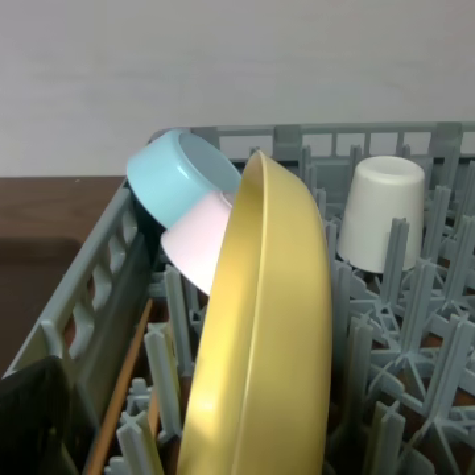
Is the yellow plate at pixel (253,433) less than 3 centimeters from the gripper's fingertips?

yes

